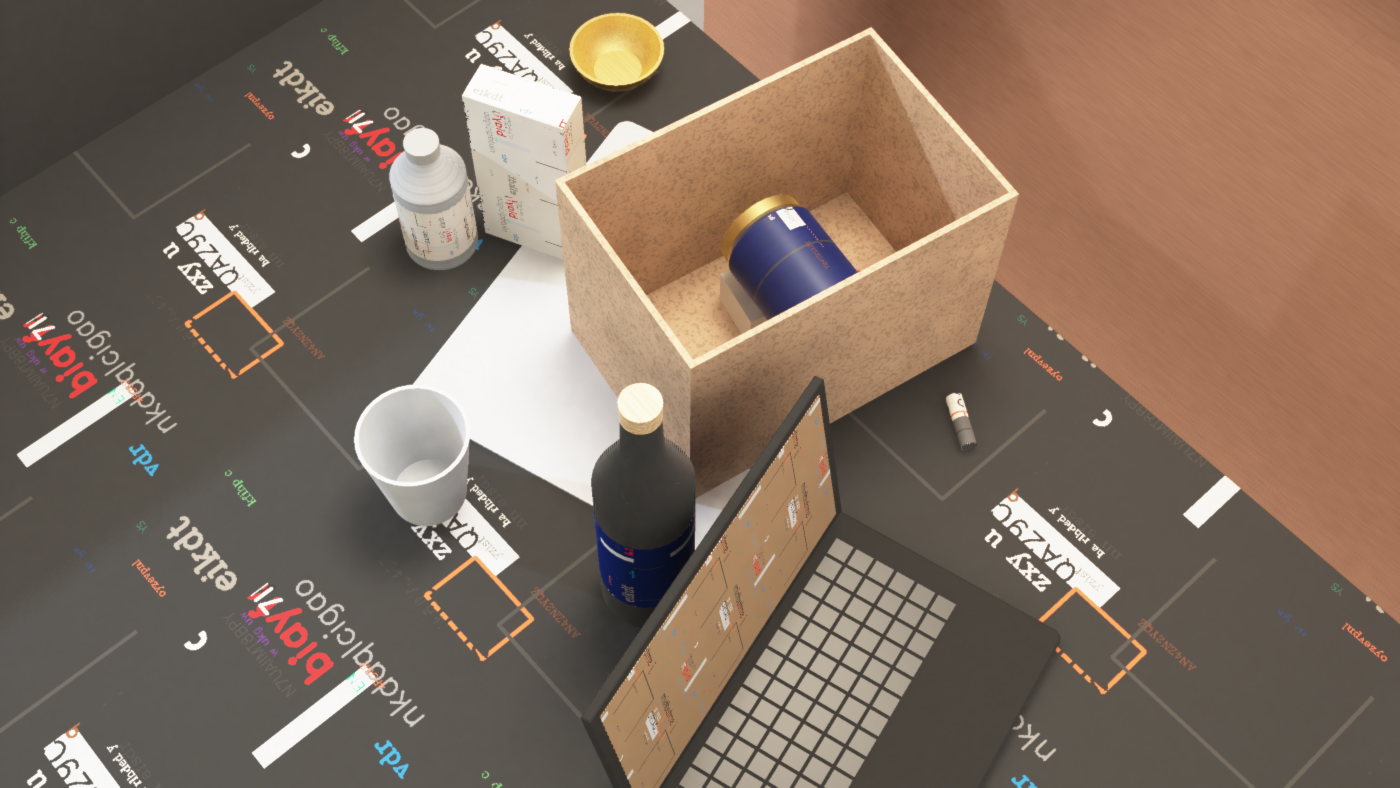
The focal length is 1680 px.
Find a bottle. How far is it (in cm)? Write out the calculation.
Position in the image: (642, 508)
Opposite edges: (593, 505), (695, 505)
Size in the image = 695 - 593 = 102 px
Real size ~ 7.3 cm
Distance = focal length * real size / size in the image = 1680 * 7.3 / 102 = 120.2 cm
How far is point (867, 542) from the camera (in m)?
1.387
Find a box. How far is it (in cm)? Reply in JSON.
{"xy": [522, 154], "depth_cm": 141.7}
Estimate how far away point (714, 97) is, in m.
1.635
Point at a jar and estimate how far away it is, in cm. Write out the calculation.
Position in the image: (782, 255)
Opposite edges: (742, 285), (820, 226)
Size in the image = sqrt((820 - 742)**2 + (285 - 226)**2) = 98 px
Real size ~ 8.2 cm
Distance = focal length * real size / size in the image = 1680 * 8.2 / 98 = 140.6 cm
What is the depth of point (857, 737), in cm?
130.3
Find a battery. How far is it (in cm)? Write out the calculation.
Position in the image: (961, 421)
Opposite edges: (953, 394), (969, 449)
Size in the image = sqrt((969 - 953)**2 + (449 - 394)**2) = 57 px
Real size ~ 5.1 cm
Distance = focal length * real size / size in the image = 1680 * 5.1 / 57 = 150.3 cm
